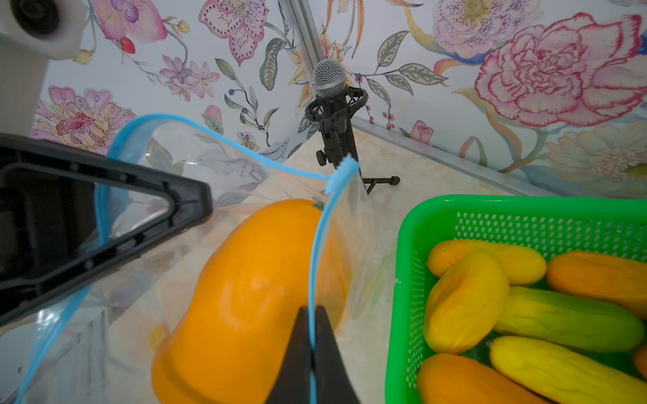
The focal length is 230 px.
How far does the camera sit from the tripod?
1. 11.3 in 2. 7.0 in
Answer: 1
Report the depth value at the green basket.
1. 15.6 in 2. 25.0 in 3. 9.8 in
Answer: 3
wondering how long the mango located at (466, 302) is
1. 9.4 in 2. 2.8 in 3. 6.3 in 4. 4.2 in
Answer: 4
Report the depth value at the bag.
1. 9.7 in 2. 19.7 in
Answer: 2
